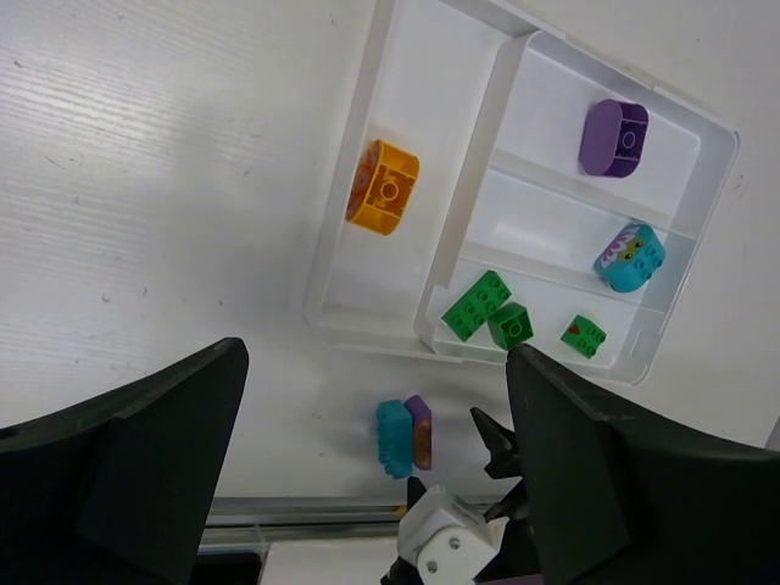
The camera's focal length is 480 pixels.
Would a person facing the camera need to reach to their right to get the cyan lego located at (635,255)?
No
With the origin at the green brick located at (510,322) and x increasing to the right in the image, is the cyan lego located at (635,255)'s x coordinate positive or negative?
Positive
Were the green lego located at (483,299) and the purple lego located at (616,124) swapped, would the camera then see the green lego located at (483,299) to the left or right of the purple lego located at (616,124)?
Right
